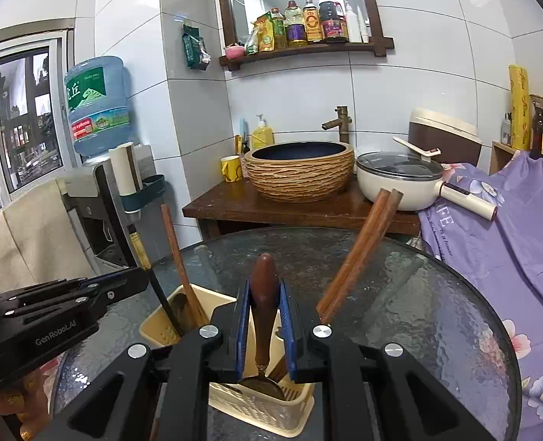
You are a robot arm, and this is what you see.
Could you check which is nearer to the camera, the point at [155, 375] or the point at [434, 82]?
point at [155, 375]
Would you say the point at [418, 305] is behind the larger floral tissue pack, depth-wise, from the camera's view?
Not in view.
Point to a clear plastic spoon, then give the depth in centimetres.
Not found.
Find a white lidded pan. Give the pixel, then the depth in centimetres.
[398, 181], 55 cm
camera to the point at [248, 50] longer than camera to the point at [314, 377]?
Yes.
